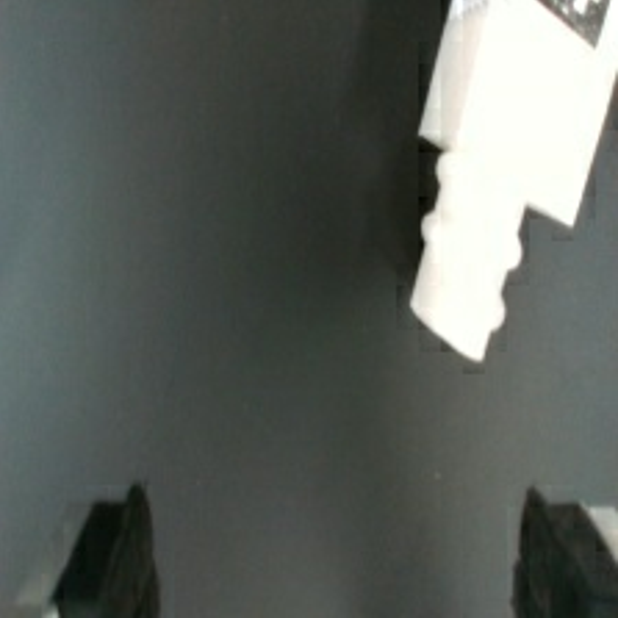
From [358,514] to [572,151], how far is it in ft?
0.277

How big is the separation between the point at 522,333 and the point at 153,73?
118mm

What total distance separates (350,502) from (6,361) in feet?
0.355

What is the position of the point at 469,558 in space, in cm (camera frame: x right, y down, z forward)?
(5.4, 4.7, 14.6)

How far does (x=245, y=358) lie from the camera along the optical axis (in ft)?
0.442

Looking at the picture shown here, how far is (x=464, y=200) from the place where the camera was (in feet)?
0.340

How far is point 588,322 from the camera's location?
0.136 metres

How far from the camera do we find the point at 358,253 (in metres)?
0.131

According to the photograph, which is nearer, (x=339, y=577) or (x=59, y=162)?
(x=59, y=162)

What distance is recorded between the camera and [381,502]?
0.143 m

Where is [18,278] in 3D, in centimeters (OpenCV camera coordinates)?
(-8.5, -0.5, 12.9)

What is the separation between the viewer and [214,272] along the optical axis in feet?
0.429

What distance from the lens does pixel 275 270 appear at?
131 millimetres

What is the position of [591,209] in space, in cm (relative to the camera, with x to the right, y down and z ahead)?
(8.5, -1.7, 13.1)

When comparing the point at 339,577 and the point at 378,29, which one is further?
the point at 339,577

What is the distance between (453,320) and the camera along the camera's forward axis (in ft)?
0.357

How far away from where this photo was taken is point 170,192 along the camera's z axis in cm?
12.7

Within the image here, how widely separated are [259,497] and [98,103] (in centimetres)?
8.1

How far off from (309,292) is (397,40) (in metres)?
0.048

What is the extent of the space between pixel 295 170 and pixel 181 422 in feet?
0.186
